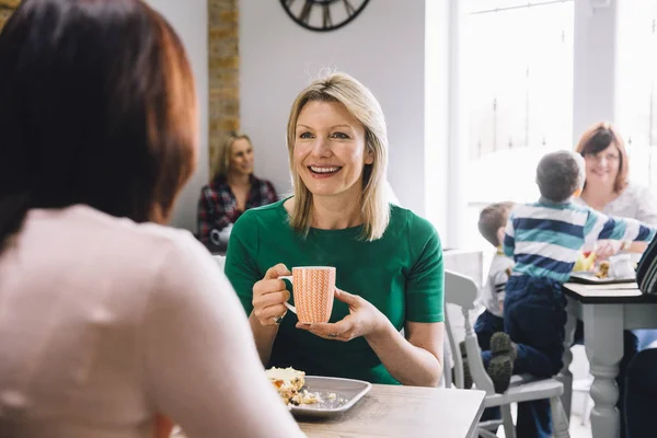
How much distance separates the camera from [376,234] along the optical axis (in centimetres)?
158

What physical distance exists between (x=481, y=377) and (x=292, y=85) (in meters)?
2.78

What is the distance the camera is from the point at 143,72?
1.68 feet

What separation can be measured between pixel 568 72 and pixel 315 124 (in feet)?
9.82

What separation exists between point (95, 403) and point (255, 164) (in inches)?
174

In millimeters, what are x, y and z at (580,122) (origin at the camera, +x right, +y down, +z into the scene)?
(1479, -568, 4066)

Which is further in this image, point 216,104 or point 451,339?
point 216,104

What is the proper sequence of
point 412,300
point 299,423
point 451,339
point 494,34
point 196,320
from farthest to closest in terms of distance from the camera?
point 494,34 → point 451,339 → point 412,300 → point 299,423 → point 196,320

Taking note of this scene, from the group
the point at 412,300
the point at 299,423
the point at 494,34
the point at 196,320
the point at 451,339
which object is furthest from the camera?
the point at 494,34

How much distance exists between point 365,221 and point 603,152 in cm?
222

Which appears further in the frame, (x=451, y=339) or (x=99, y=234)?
(x=451, y=339)

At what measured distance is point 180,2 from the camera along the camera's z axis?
15.4 ft

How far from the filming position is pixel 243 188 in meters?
4.54

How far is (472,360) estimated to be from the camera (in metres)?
2.49

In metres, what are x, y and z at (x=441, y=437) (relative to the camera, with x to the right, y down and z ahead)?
(0.16, 0.31, 0.98)

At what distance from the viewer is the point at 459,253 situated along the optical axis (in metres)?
3.95

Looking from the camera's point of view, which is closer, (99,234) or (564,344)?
(99,234)

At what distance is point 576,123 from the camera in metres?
4.08

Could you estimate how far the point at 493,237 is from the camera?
3586mm

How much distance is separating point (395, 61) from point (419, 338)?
10.1 ft

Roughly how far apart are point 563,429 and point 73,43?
2.38 m

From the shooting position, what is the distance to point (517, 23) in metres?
4.32

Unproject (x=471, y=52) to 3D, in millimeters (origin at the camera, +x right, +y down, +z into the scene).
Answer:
(931, -1088, 4523)
